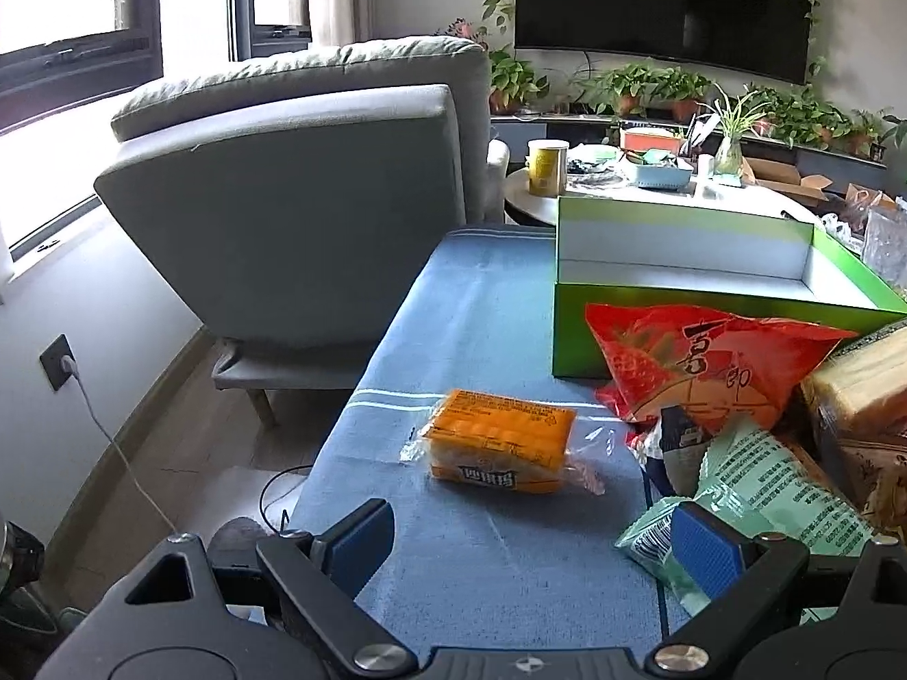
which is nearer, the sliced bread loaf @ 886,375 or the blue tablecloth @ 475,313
The sliced bread loaf is in front.
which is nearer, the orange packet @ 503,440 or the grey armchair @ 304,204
The orange packet is in front.
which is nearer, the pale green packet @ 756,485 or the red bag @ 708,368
The pale green packet is in front.
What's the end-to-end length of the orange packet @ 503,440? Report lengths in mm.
Around 71 mm, longest side.
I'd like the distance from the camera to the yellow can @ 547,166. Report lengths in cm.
It's roughly 102.3 cm from the lens.
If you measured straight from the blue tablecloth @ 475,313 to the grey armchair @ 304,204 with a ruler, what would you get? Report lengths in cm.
Best guess: 37.3 cm.
